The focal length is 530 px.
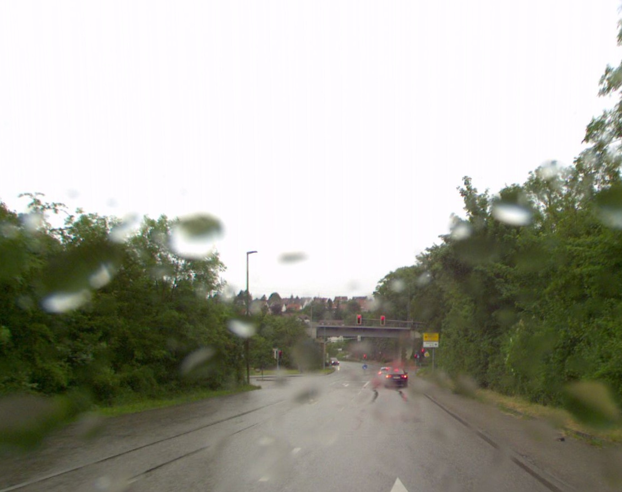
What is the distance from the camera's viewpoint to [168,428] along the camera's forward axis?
13.6 m

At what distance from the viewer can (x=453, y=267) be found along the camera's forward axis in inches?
1136

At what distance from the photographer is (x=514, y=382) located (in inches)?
821

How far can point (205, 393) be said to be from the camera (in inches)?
1138

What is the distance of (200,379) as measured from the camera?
31.2 metres

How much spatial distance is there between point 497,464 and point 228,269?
21.5 m

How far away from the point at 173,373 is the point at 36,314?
34.4 feet

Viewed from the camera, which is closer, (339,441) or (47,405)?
(339,441)

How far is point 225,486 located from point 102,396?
16993mm

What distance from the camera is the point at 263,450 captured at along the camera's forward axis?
31.4ft

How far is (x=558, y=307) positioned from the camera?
15.8 m

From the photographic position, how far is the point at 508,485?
6079 mm

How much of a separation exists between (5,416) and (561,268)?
17023 millimetres

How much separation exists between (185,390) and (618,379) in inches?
877

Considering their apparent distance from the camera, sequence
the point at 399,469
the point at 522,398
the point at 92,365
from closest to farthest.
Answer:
the point at 399,469 < the point at 522,398 < the point at 92,365

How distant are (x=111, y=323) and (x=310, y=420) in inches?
427

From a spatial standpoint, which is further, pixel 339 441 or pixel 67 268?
pixel 67 268

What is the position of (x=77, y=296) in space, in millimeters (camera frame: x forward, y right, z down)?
(20762, -8269, 1938)

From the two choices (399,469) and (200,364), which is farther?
(200,364)

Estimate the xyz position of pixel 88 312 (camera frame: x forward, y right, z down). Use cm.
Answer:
(2156, -829, 262)

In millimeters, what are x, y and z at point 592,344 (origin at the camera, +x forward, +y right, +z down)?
(13193, 7519, 2486)

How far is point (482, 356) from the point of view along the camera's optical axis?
2769 centimetres

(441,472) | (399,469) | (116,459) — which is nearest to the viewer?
(441,472)
